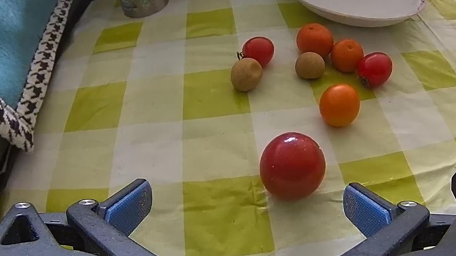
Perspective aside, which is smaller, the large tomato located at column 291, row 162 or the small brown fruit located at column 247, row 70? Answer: small brown fruit
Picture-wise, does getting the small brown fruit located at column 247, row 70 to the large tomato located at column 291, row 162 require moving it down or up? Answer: down
